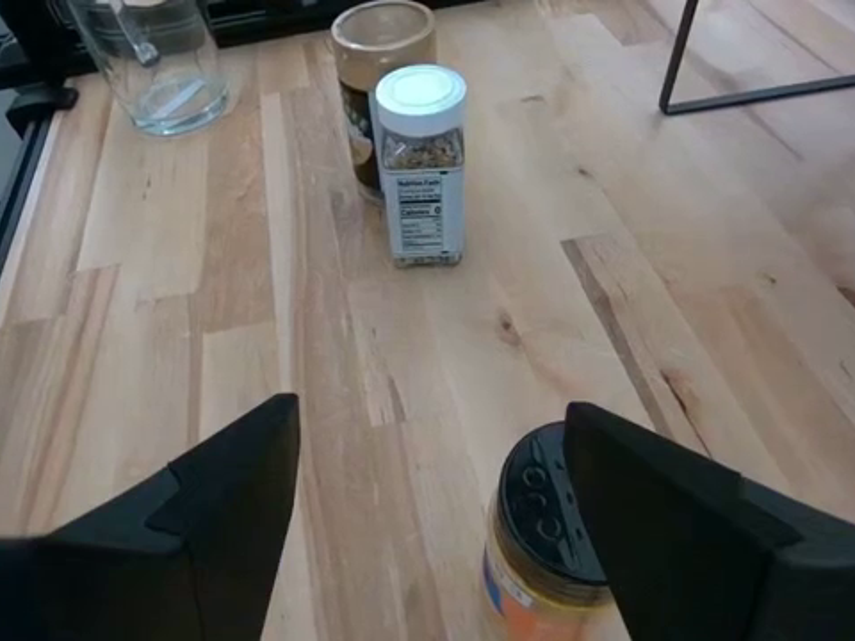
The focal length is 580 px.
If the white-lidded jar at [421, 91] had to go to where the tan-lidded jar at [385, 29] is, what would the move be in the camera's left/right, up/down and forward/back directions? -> Left by 1.7 cm; up by 5.4 cm; forward by 4.5 cm
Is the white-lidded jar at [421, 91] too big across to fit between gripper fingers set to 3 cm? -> Yes
